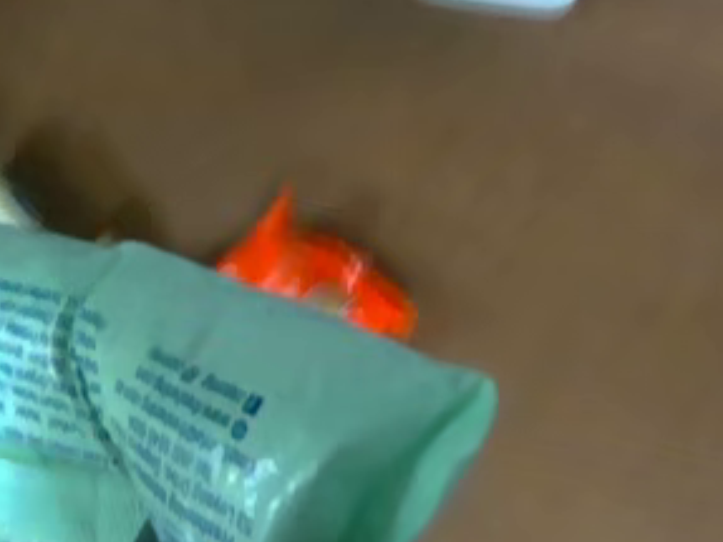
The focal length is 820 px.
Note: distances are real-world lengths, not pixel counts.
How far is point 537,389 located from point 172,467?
1.034 ft

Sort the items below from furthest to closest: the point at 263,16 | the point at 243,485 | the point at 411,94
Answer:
the point at 263,16, the point at 411,94, the point at 243,485

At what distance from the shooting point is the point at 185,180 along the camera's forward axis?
44.4 centimetres

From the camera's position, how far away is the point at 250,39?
46.4 centimetres

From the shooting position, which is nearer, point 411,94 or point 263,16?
point 411,94

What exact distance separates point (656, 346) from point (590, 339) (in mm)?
26

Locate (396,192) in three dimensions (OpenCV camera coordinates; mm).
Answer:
(16, -39, 417)

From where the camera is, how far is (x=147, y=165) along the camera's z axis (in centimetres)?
45.2

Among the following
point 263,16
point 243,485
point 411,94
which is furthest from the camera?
point 263,16

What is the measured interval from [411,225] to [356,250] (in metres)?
0.030

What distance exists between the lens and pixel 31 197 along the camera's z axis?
1.512ft

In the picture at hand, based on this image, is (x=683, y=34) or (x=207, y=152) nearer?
(x=683, y=34)

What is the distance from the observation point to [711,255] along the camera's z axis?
38.0cm

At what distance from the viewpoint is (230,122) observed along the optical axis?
1.475 ft

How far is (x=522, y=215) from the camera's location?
0.402 metres

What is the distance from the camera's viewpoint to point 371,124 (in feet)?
1.417

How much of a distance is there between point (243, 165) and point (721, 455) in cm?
26.1

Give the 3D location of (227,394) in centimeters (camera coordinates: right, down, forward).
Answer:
(-1.3, 1.2, 7.8)

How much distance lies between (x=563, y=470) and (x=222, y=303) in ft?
0.993

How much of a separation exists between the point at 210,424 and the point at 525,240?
13.19 inches

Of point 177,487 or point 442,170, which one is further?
point 442,170

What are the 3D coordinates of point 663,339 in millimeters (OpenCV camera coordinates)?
(128, 29, 373)

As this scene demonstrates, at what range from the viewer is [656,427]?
1.190 ft
